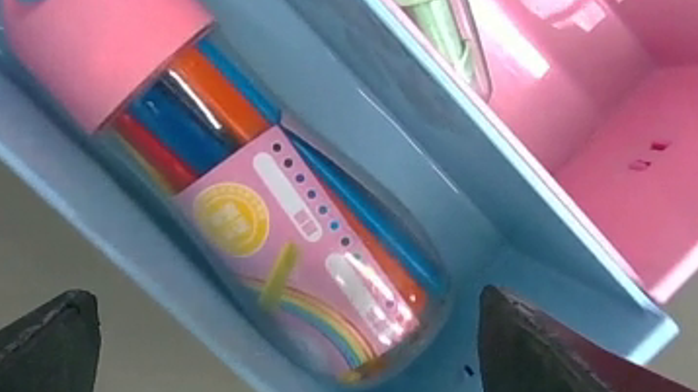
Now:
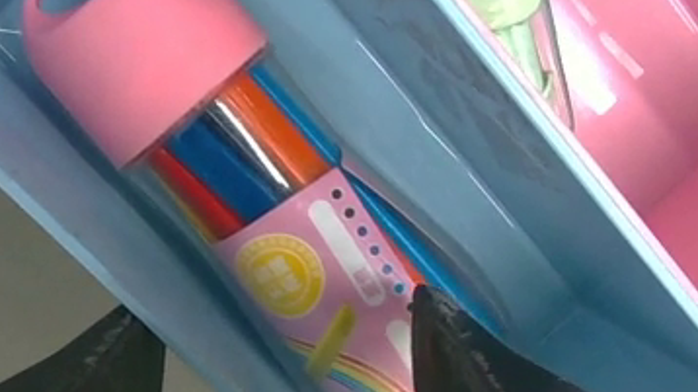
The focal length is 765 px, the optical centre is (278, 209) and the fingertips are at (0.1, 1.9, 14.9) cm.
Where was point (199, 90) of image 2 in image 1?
[153, 63]
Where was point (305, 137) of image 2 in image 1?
[247, 99]
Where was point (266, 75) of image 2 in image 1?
[211, 47]
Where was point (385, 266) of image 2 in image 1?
[320, 207]
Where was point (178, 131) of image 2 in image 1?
[137, 98]
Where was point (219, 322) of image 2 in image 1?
[182, 263]
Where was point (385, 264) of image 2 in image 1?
[320, 205]
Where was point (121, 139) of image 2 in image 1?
[90, 108]
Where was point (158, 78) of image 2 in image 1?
[118, 55]
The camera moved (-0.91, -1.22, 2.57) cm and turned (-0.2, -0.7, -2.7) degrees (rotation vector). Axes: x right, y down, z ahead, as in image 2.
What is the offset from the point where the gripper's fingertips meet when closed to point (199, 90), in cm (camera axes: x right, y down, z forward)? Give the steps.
In image 1: (153, 63)
Lens distortion: small
Without the rotation = (153, 63) rotated by (0.2, 0.7, 2.7) degrees = (170, 55)
Disparity in y = 55 - 90 = -35 px
Pixels from centre = 55 - 209 = -154 px
Depth = (focal length · move down - pixels from centre · move ahead) / disparity = (765 · (-1.22) - (-154) · 2.57) / (-35) = (-933.3 - (-395.78)) / (-35) = -537.52 / (-35) = 15.4 cm
Right of the camera = (x - centre x) · depth / focal length = (199 - 278) · 15.4 / 765 = -1.6 cm
Down from the camera = (y - centre y) · depth / focal length = (90 - 209) · 15.4 / 765 = -2.4 cm
Offset = (right, down, depth) - fingertips = (-1.6, -2.4, 15.4) - (0.1, 1.9, 14.9) = (-1.7, -4.3, 0.5) cm
Would closing now pinch that exact spot? no
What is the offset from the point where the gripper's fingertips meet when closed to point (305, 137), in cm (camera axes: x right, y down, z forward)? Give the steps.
In image 1: (247, 99)
Lens distortion: small
Without the rotation = (247, 99) rotated by (0.2, 0.7, 2.7) degrees = (262, 95)
Disparity in x = 262 - 305 = -43 px
Pixels from centre = 262 - 278 = -16 px
Depth = (focal length · move right - pixels from centre · move ahead) / disparity = (765 · (-0.91) - (-16) · 2.57) / (-43) = (-696.15 - (-41.12)) / (-43) = -655.03 / (-43) = 15.2 cm
Right of the camera = (x - centre x) · depth / focal length = (305 - 278) · 15.2 / 765 = 0.5 cm
Down from the camera = (y - centre y) · depth / focal length = (137 - 209) · 15.2 / 765 = -1.4 cm
Offset = (right, down, depth) - fingertips = (0.5, -1.4, 15.2) - (0.1, 1.9, 14.9) = (0.4, -3.3, 0.3) cm
Would closing now pinch that exact spot? no
